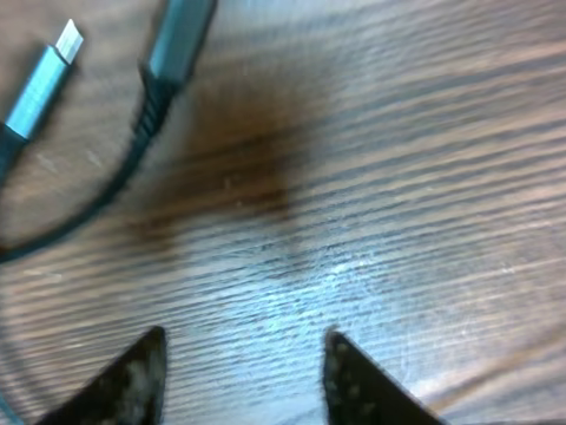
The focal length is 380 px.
more distant: the spot at pixel x=410, y=363 or the spot at pixel x=216, y=87 ... spot at pixel x=410, y=363
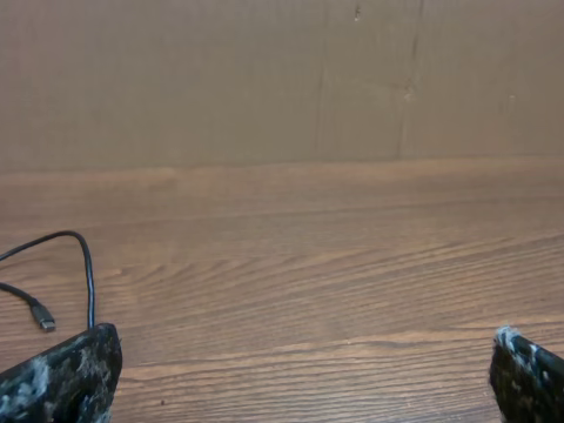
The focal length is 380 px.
more distant: the spot at pixel x=25, y=115 or the spot at pixel x=147, y=358 ... spot at pixel x=25, y=115
